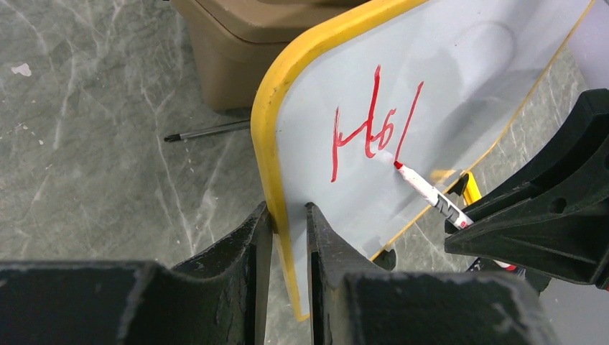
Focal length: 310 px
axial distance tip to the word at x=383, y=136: 30 mm.
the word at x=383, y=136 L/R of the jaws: Right.
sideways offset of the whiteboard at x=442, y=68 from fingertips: 73 mm right.
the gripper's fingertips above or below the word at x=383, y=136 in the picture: Below.
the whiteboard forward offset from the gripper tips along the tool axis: 55 mm.
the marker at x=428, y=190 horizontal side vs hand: Right.
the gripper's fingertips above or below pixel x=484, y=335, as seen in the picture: Above.
